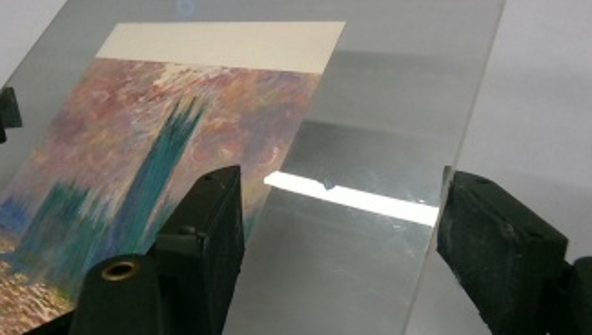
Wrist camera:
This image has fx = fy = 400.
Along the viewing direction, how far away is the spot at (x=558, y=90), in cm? 14.5 cm
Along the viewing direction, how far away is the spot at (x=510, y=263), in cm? 7.1 cm
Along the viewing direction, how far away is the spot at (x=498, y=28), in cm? 16.6 cm
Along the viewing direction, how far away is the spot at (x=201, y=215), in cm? 7.9 cm
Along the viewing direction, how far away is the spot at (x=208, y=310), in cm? 7.3 cm
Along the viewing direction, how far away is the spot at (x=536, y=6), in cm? 16.2 cm
